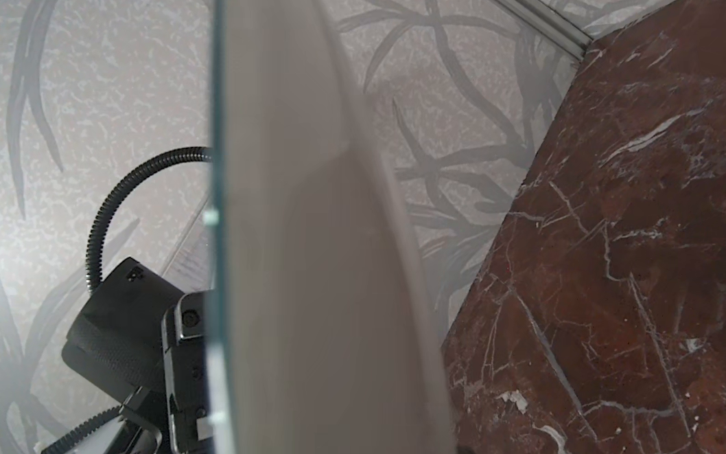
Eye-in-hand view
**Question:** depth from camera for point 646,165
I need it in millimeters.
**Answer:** It's about 442mm away.

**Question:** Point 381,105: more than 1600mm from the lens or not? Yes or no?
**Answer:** no

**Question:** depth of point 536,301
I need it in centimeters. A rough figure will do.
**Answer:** The camera is 51cm from point 536,301.

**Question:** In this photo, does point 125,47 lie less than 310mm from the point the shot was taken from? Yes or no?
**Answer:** no

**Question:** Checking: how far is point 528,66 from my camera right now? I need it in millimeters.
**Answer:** 755mm, roughly.

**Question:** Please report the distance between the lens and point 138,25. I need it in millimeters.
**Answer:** It's roughly 675mm from the lens.

